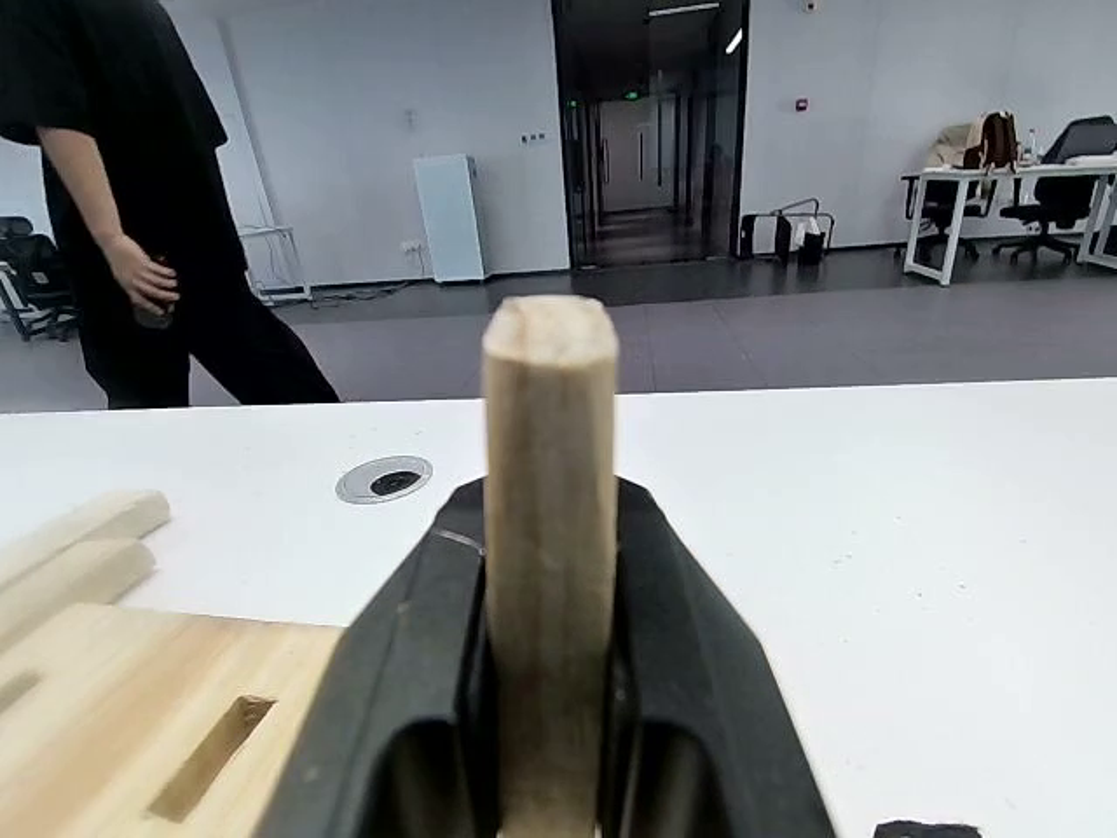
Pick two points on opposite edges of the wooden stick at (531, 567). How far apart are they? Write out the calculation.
True size ≈ 1.4 cm
Endpoints: (487, 567), (615, 567)
Apparent size = 615 − 487 = 128 px
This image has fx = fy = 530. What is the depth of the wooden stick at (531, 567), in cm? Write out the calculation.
Distance from the camera = focal length × true size / apparent size = 530 × 1.4 / 128 = 5.8 cm
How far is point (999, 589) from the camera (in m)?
0.192
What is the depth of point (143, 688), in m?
0.139
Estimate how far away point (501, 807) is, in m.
0.066
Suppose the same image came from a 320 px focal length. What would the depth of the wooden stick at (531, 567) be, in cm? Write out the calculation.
Distance from the camera = focal length × true size / apparent size = 320 × 1.4 / 128 = 3.5 cm
